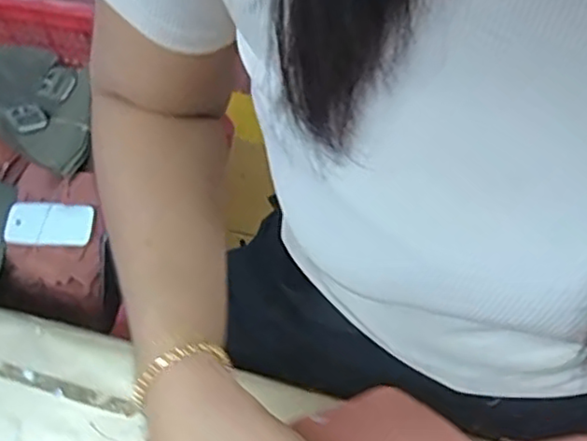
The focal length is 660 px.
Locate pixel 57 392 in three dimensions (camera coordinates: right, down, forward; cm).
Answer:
(-17.7, 12.9, 46.8)

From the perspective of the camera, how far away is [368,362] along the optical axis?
17.78 inches

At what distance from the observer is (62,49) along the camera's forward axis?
894 millimetres

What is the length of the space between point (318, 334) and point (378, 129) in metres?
0.254

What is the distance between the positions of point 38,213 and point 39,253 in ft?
0.165

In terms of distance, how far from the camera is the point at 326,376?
0.467 metres

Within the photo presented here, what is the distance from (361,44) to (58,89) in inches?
28.03

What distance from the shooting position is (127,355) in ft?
1.571

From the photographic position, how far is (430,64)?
0.721 ft

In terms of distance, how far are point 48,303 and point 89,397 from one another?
13.11 inches

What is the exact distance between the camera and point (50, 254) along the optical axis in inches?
29.11

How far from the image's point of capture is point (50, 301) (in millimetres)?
766

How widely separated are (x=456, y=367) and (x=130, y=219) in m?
0.215

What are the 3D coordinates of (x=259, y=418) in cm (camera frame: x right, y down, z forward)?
(-1.4, 7.8, 25.2)

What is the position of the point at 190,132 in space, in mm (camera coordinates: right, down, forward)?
(-58, -47, 369)

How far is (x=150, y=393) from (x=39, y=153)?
0.604 metres

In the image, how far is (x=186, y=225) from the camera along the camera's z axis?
328 millimetres

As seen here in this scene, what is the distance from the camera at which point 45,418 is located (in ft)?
1.507
